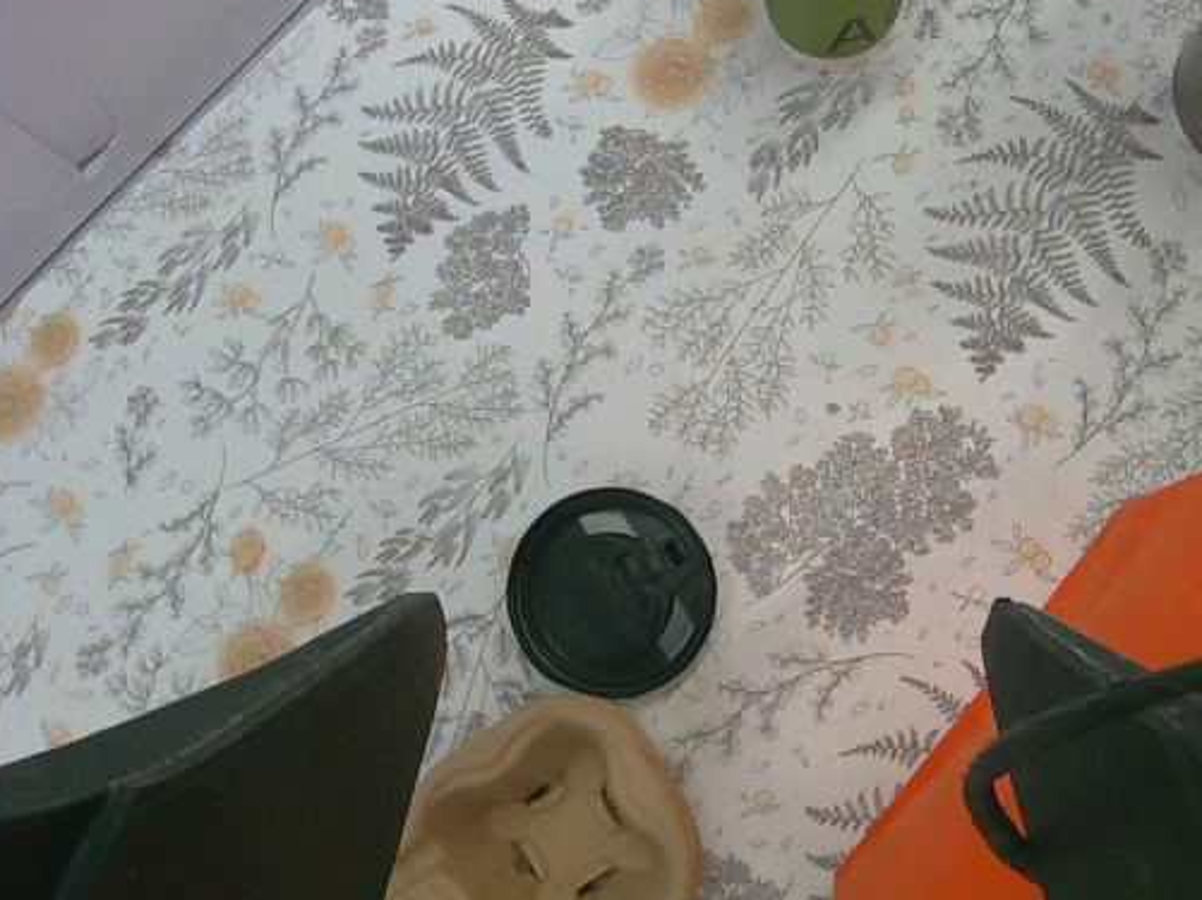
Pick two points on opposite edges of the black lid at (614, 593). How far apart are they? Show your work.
Real span ≈ 9.3 cm
Opposite edges: (512, 559), (710, 625)
Span in pixels = √((710 − 512)² + (625 − 559)²) = 209 px
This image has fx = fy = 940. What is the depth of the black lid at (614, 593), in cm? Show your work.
Distance = focal length × real span ÷ span in pixels = 940 × 9.3 ÷ 209 = 41.8 cm
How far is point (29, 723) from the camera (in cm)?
46.0
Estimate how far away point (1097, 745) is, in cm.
10.7
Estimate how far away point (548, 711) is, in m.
0.372
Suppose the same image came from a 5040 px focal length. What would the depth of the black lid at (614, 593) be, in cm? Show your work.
Distance = focal length × real span ÷ span in pixels = 5040 × 9.3 ÷ 209 = 224.3 cm
